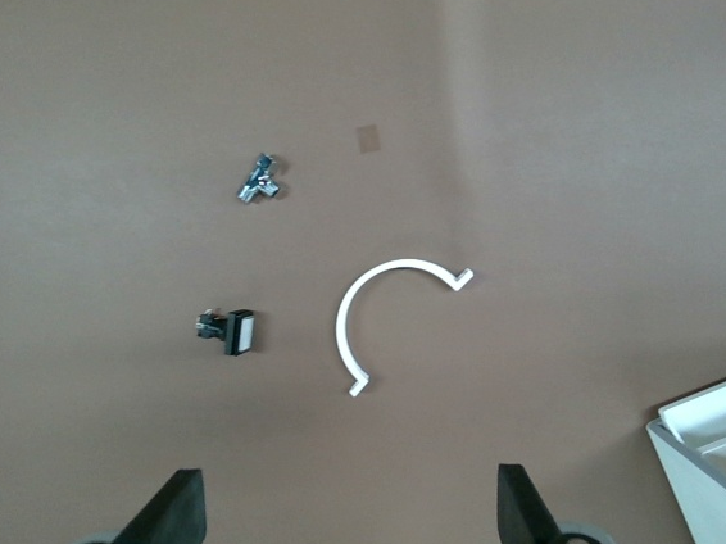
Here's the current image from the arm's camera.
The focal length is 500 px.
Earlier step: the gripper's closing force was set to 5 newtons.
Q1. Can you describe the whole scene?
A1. A few small parts are spread out on a plain flat surface, including a shiny metal fitting, a small black part with a pale face and a white C-shaped strip. Part of a white container shows at the right edge. Two dark gripper fingers reach in from the bottom.

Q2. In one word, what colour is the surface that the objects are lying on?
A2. Brown

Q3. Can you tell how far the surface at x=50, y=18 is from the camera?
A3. 23.4 inches

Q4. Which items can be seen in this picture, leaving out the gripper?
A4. Shiny metal fitting, small black part, white curved strip, white container

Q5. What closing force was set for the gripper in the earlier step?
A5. The gripper's closing force was set to 5 newtons.

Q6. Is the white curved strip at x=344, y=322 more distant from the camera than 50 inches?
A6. No

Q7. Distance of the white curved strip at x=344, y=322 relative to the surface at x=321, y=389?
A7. 3.6 inches

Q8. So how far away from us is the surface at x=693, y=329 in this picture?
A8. 21.9 inches

